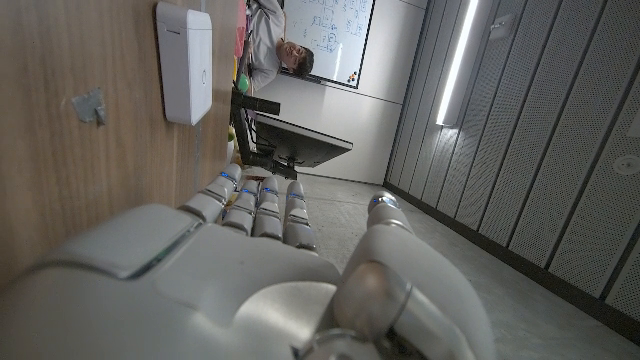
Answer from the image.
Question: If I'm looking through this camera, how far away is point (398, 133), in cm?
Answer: 240.0 centimetres

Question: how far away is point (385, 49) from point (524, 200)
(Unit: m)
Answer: 1.655 metres

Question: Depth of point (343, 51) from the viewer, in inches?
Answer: 76.4 inches

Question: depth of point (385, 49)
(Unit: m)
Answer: 2.145 metres

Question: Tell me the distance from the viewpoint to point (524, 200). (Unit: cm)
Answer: 123.5 centimetres

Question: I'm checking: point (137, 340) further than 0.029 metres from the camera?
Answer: Yes

